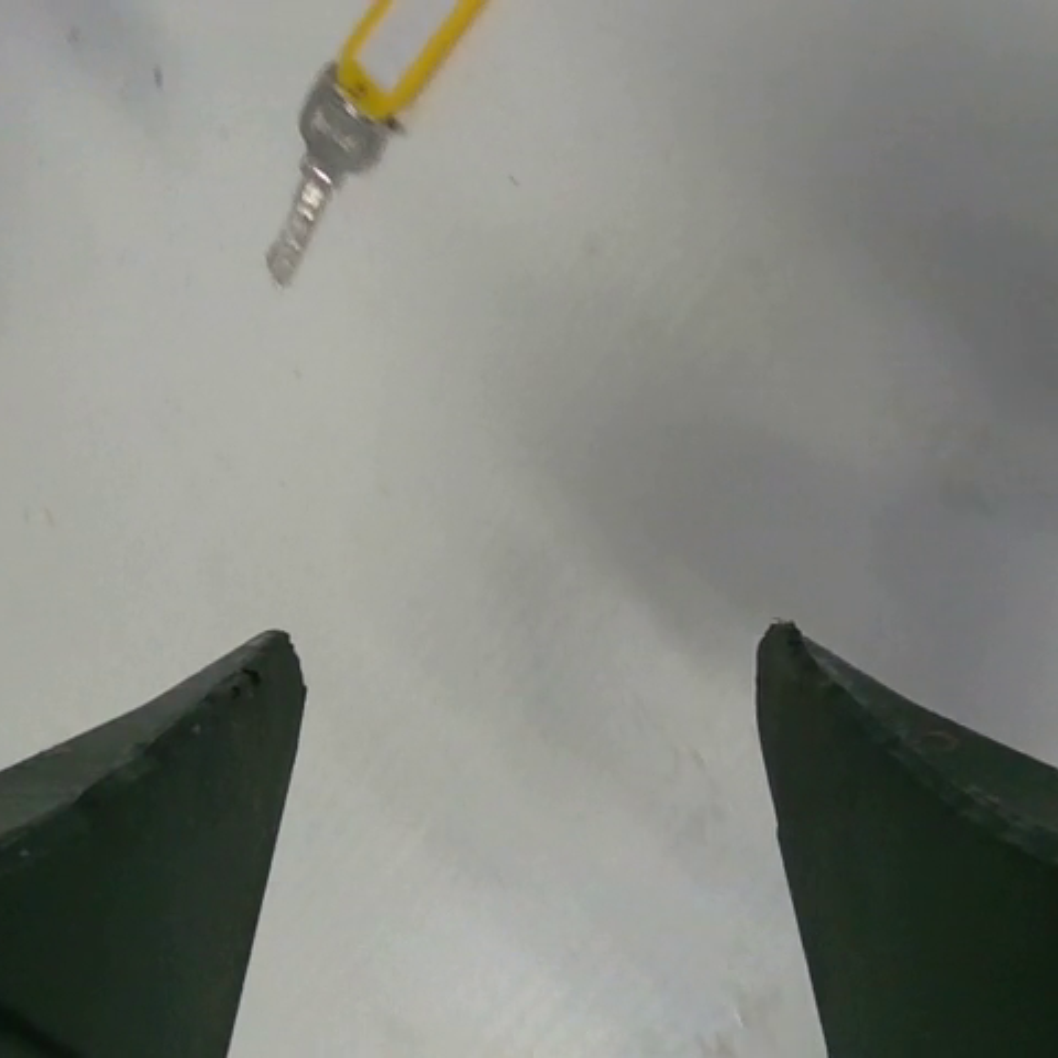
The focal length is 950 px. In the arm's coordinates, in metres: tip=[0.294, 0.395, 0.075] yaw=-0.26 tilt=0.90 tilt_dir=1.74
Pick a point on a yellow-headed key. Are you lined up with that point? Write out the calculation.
Yellow-headed key: pixel (349, 93)
Spot straight below the gripper: (653, 601)
Gap right in the image ≈ -0.075 m
Gap up in the image ≈ 0.114 m
Image right, in the arm's axes = (cos(yaw), sin(yaw)) = (cos(-0.26), sin(-0.26)) = (0.966, -0.257)
Image up, in the arm's axes = (-sin(yaw), cos(yaw)) = (0.257, 0.966)
Move = gap right * image right + gap up * image up = -0.075 * (0.966, -0.257) + 0.114 * (0.257, 0.966) = (-0.043, 0.129) m
New position = tip + move = (0.294, 0.395) + (-0.043, 0.129) = (0.251, 0.524) m
Length of the move = sqrt((-0.043)^2 + 0.129^2) = 0.136 m
Lined up (within 0.02 m)? 0.136 >= 0.02, so no
